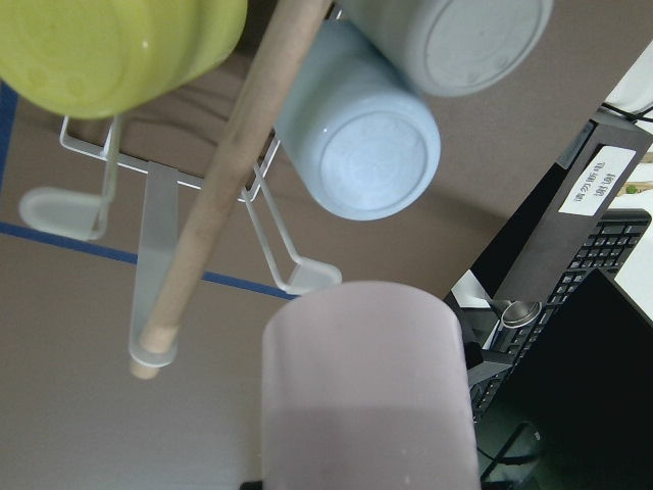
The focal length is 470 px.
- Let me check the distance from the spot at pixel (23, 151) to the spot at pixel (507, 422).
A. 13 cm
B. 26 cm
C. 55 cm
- C
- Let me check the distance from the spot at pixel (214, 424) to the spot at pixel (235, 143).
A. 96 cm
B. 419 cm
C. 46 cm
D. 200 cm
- C
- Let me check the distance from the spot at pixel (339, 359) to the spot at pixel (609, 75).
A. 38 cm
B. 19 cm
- A
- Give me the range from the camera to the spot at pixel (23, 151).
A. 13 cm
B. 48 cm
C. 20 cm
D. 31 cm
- D
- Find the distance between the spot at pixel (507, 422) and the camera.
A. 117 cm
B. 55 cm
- B
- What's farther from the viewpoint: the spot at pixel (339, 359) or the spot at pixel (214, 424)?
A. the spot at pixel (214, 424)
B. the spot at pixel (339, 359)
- A
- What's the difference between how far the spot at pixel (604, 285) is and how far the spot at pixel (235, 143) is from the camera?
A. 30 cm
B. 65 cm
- A
